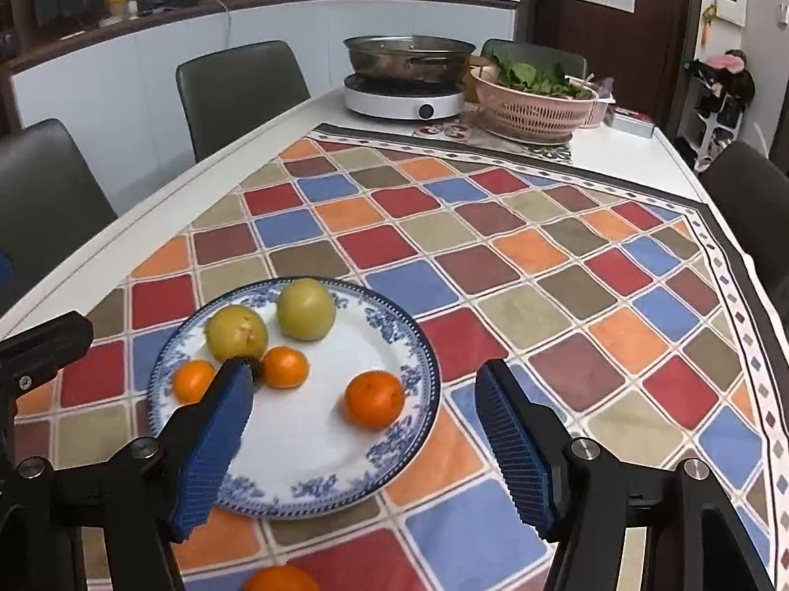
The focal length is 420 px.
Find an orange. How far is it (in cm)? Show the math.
Location: (374, 396)
Opposite edges: (344, 399), (404, 399)
Apparent size = 404 - 344 = 60 px
Real size ~ 3.9 cm
Depth = focal length * real size / apparent size = 420 * 3.9 / 60 = 27.3 cm
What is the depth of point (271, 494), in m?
0.215
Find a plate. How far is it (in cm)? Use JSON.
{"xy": [303, 463], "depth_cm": 24.1}
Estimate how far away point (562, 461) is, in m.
0.072
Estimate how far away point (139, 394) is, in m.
0.280
